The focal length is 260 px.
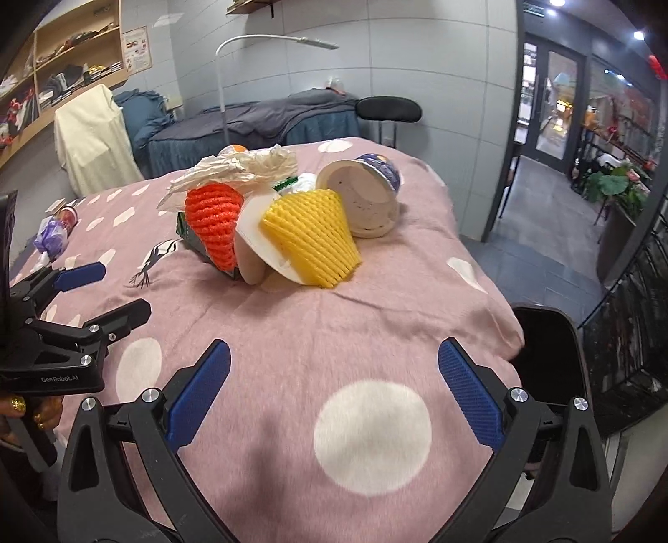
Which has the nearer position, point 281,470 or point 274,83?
point 281,470

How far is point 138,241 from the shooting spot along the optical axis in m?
0.346

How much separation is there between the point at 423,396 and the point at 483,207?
1.345 meters

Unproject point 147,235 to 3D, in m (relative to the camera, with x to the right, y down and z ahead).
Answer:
(-0.324, -0.061, 0.353)

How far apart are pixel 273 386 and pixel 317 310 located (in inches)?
2.79

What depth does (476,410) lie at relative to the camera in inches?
2.99

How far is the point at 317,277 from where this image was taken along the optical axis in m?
0.221

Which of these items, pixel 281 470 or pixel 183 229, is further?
pixel 183 229

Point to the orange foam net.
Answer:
(215, 217)

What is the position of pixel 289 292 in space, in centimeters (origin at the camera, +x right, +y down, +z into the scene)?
(-4.2, 1.9, 23.0)

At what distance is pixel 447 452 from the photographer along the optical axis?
117 mm

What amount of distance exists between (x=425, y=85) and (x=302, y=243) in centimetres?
122.4

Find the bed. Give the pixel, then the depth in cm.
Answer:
(375, 326), 17.9 cm

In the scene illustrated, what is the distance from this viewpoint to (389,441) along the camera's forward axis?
0.394 feet

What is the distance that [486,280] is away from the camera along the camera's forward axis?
26.5cm

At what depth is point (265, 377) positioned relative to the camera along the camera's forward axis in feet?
0.509

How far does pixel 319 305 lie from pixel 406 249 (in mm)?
101

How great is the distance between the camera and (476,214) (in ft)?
4.047

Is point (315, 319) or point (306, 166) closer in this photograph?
point (315, 319)

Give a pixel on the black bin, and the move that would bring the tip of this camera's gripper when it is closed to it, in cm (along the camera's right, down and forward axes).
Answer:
(547, 355), offset (45.2, 14.5, 25.8)
